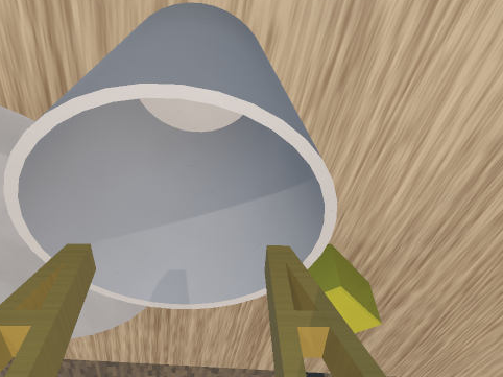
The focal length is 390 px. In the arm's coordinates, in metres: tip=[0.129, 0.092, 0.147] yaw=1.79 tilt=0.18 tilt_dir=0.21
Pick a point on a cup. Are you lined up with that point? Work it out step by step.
Cup: at (174, 167)
Going straight down, the gripper lands at: (200, 77)
Offset right in the picture: about -0.010 m
Offset up in the picture: about -0.028 m
Picture right, in the arm's axes = (cos(yaw), sin(yaw)) = (cos(1.79), sin(1.79)) = (-0.217, 0.976)
Picture up, in the arm's axes = (-sin(yaw), cos(yaw)) = (-0.976, -0.217)
Move = offset right * picture right + offset up * picture up = -0.010 * (-0.217, 0.976) + (-0.028) * (-0.976, -0.217) = (0.029, -0.004) m
New position = tip + move = (0.129, 0.092) + (0.029, -0.004) = (0.158, 0.088) m
Distance to move = sqrt(0.029^2 + (-0.004)^2) = 0.029 m
Lined up (within 0.02 m)? 0.029 >= 0.02, so no
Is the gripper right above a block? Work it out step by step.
Block: at (345, 289)
Going straight down, the gripper lands at: (200, 77)
Offset right in the picture: about 0.076 m
Offset up in the picture: about -0.111 m
Picture right, in the arm's axes = (cos(yaw), sin(yaw)) = (cos(1.79), sin(1.79)) = (-0.217, 0.976)
Picture up, in the arm's axes = (-sin(yaw), cos(yaw)) = (-0.976, -0.217)
Move = offset right * picture right + offset up * picture up = 0.076 * (-0.217, 0.976) + (-0.111) * (-0.976, -0.217) = (0.092, 0.098) m
New position = tip + move = (0.129, 0.092) + (0.092, 0.098) = (0.221, 0.190) m
Distance to move = sqrt(0.092^2 + 0.098^2) = 0.134 m
Lined up (within 0.02 m)? 0.134 >= 0.02, so no
